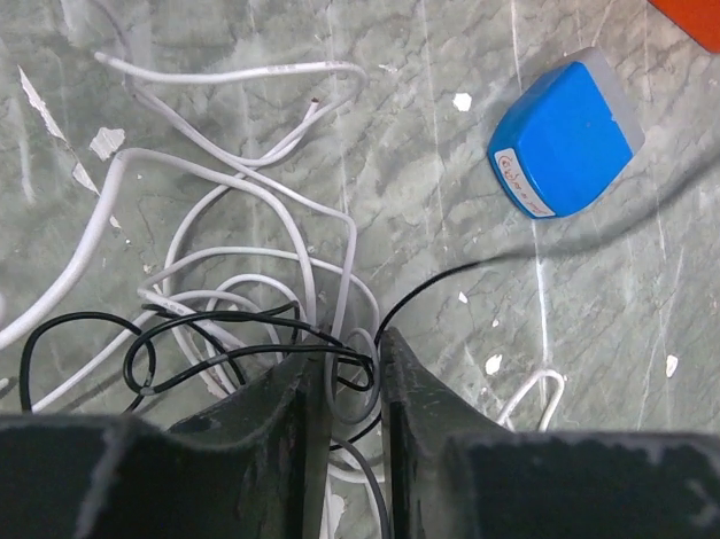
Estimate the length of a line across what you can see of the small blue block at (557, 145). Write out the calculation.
Real span ≈ 5.6 cm
Opposite edges: (502, 184), (626, 97)
Span in the image = sqrt((626 - 502)^2 + (184 - 97)^2) = 151 px
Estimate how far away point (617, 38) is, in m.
0.206
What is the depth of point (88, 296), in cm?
12.4
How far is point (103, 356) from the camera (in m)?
0.126
